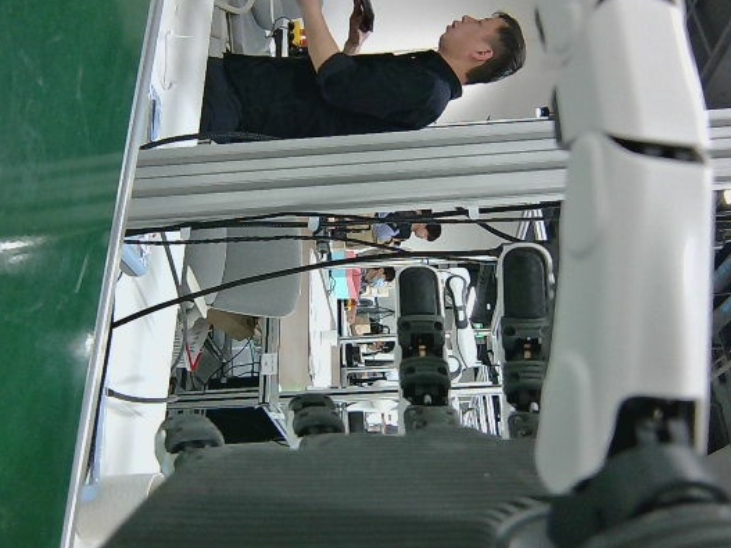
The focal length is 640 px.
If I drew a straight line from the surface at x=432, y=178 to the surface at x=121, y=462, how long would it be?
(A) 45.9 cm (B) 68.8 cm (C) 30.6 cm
B
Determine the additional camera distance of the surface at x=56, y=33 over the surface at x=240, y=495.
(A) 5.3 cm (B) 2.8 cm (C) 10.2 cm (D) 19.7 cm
D
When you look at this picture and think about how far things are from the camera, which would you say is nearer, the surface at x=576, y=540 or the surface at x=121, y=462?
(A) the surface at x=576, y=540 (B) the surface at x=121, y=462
A
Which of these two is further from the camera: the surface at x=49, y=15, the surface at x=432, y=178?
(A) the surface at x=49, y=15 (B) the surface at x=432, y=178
B
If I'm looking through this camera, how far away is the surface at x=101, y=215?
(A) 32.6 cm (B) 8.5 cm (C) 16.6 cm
A
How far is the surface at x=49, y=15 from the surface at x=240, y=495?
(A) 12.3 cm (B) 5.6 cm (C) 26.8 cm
C
